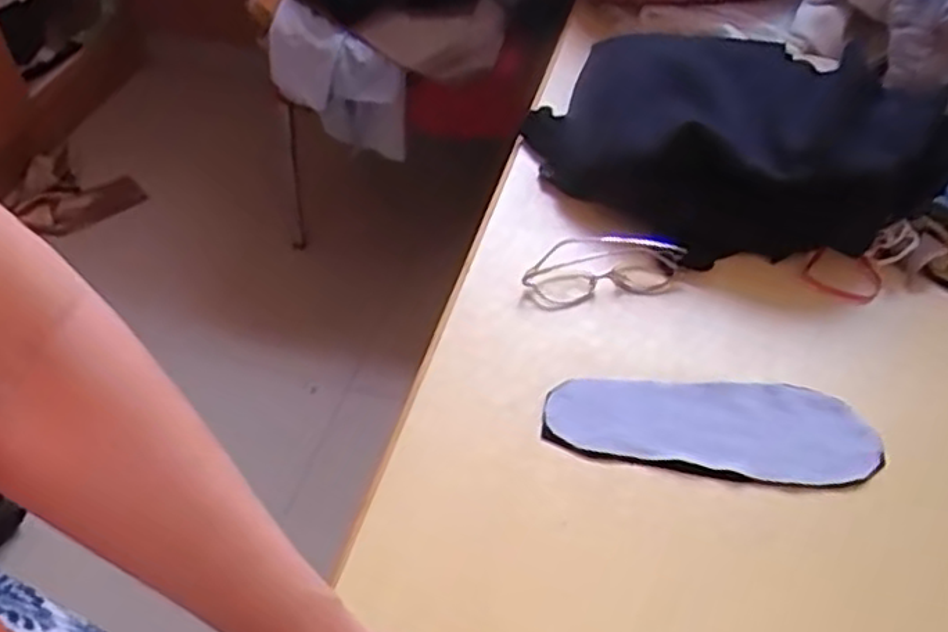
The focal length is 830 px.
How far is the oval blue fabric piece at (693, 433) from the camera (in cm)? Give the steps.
Opposite edges: (543, 418), (882, 441)
True size ≈ 23.1 cm
Size in the image = √((882 − 543)² + (441 − 418)²) = 340 px
Distance = focal length × true size / size in the image = 830 × 23.1 / 340 = 56.4 cm
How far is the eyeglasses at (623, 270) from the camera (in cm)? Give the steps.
Opposite edges: (520, 280), (686, 252)
True size ≈ 12.9 cm
Size in the image = √((686 − 520)² + (280 − 252)²) = 168 px
Distance = focal length × true size / size in the image = 830 × 12.9 / 168 = 63.7 cm
